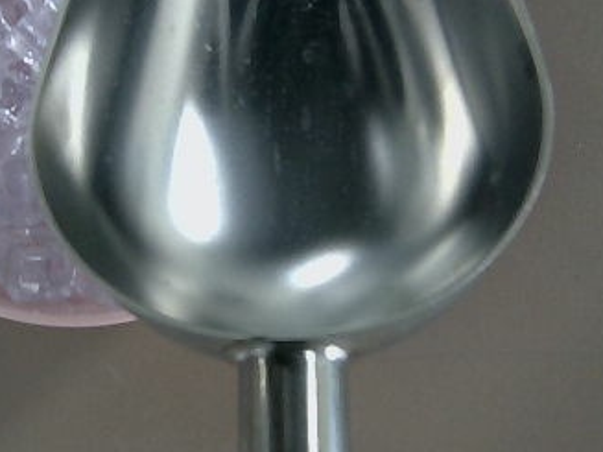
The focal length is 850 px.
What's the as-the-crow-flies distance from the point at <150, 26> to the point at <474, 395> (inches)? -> The Euclidean distance from the point at <150, 26> to the point at <474, 395> measures 11.2 in.
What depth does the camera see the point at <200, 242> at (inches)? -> The distance between the lens and the point at <200, 242> is 5.2 in.
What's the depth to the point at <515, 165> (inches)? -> Looking through the camera, the point at <515, 165> is about 5.2 in away.
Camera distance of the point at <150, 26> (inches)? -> The point at <150, 26> has a depth from the camera of 5.5 in.
